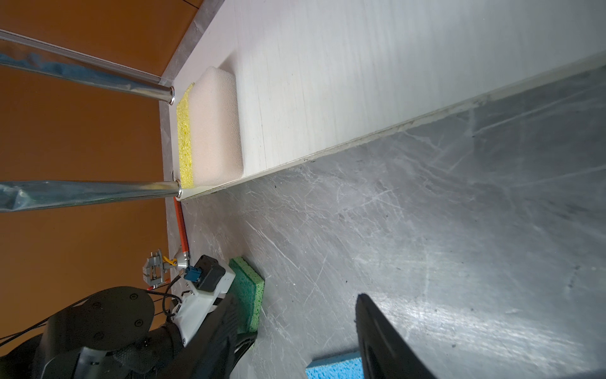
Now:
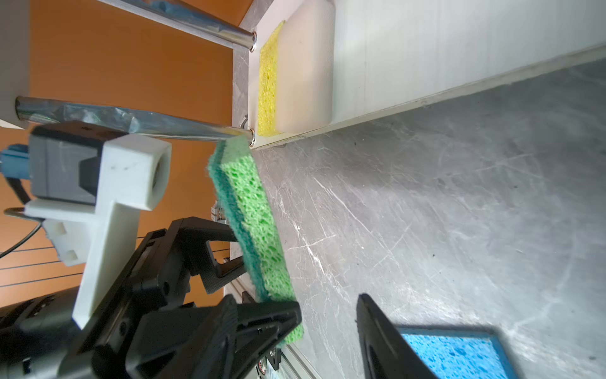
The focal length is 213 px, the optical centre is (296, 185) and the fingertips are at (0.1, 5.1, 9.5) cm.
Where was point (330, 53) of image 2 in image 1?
[235, 114]
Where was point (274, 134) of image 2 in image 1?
[196, 186]
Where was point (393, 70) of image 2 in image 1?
[281, 133]
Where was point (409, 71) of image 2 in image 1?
[291, 135]
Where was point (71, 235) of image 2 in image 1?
out of view
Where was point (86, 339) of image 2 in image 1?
out of view
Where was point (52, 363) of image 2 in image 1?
out of view
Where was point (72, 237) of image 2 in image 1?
out of view
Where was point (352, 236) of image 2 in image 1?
[284, 274]
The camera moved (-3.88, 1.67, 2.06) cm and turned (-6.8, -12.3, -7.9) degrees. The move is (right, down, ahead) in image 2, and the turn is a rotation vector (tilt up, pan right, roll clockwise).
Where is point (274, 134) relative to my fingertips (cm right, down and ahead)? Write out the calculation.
In image 1: (196, 186)
Lens distortion: small
With the camera's turn undone = (196, 186) rotated by (6.8, 12.3, 7.9) degrees = (249, 152)
Shift in x = 249 - 274 = -25 px
Pixels from centre = 249 - 296 = -47 px
Depth = (focal length × move right - pixels from centre × move ahead) / shift = (213 × (-3.88) - (-47) × 2.06) / (-25) = (-826.44 - (-96.82)) / (-25) = -729.62 / (-25) = 29.2 cm
Right of the camera ≈ -3.0 cm
Down from the camera ≈ -6.5 cm
Offset = (right, down, depth) - fingertips = (-3.0, -6.5, 29.2) - (0.1, 5.1, 9.5) = (-3.1, -11.6, 19.7) cm
Between the fingers? no
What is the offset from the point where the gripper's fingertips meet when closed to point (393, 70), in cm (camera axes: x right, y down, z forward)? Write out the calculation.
In image 1: (281, 133)
Lens distortion: small
With the camera's turn undone = (281, 133) rotated by (6.8, 12.3, 7.9) degrees = (337, 106)
Shift in x = 337 - 393 = -56 px
Pixels from centre = 337 - 296 = 41 px
Depth = (focal length × move right - pixels from centre × move ahead) / shift = (213 × (-3.88) - 41 × 2.06) / (-56) = (-826.44 - 84.46) / (-56) = -910.9 / (-56) = 16.3 cm
Right of the camera ≈ 7.4 cm
Down from the camera ≈ -8.2 cm
Offset = (right, down, depth) - fingertips = (7.4, -8.2, 16.3) - (0.1, 5.1, 9.5) = (7.3, -13.3, 6.8) cm
Between the fingers? no
